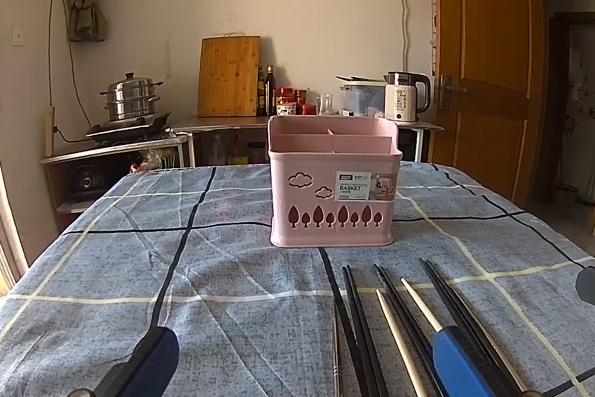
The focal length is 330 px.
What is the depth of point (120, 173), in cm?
132.1
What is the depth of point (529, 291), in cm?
28.3
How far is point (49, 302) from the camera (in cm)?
25.5
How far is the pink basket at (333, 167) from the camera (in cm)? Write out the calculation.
Real size ≈ 13.7 cm
Opposite edges: (272, 181), (396, 180)
Apparent size = √((396 - 272)² + (181 - 180)²) = 124 px
Distance = focal length × real size / apparent size = 330 × 13.7 / 124 = 36.5 cm
